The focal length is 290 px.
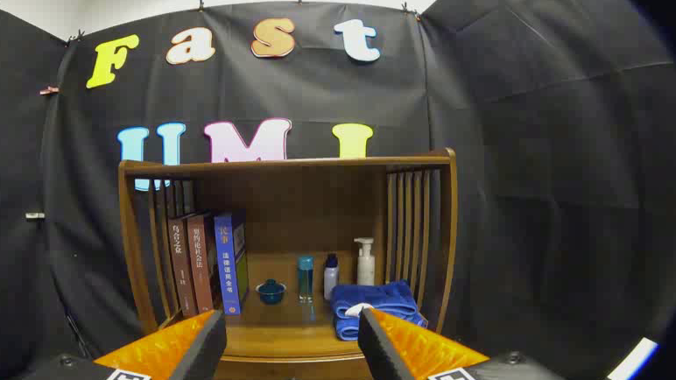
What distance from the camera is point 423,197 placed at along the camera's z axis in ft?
1.90

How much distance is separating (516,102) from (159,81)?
1.45 metres

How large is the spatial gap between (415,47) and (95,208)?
70.65 inches

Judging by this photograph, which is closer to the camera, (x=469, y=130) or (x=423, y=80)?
(x=469, y=130)

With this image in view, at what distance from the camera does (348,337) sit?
47.3 cm

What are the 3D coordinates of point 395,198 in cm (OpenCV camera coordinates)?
(15.4, 2.5, 75.8)

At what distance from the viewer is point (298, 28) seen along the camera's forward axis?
1217 millimetres

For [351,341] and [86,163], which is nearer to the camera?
[351,341]

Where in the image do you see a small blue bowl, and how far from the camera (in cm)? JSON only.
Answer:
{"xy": [271, 292], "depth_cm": 63.1}

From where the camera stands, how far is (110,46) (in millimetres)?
947

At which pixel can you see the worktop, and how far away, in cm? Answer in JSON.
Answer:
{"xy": [288, 332], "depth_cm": 50.7}

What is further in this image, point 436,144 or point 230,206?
point 436,144

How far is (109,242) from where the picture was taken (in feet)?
2.97

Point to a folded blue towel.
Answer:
[377, 303]

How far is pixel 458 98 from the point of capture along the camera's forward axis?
114.4 cm

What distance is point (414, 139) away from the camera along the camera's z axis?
1263mm

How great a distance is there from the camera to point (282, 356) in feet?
1.35

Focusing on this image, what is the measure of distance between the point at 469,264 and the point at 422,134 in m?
0.69

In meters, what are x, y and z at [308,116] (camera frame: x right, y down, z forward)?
(-0.118, -0.362, 1.181)

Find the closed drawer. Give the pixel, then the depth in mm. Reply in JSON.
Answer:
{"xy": [289, 370], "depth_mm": 400}

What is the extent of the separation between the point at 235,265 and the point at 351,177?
1.327 ft
